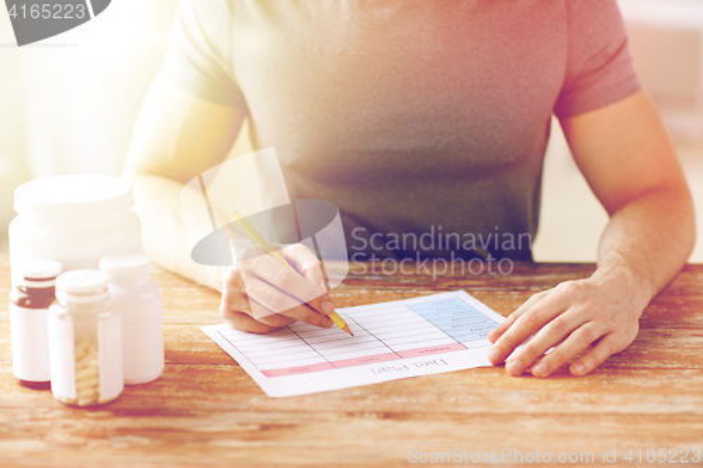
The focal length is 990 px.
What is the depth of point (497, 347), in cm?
83.9
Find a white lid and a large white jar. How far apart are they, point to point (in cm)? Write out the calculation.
White lid: pixel (73, 196), depth ≈ 77.9 cm
Large white jar: pixel (72, 222), depth ≈ 76.3 cm
Difference across the image ≈ 2.1 cm
Depth difference = 77.9 − 76.3 = 1.6 cm
Total distance = √(difference across the image² + depth difference²) = √(2.1² + 1.6²) = 2.6 cm
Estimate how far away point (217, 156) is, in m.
1.238
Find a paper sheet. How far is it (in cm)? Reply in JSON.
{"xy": [370, 345], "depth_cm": 87.7}
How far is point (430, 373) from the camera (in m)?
0.821
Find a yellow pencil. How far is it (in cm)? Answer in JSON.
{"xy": [280, 259], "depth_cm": 89.4}
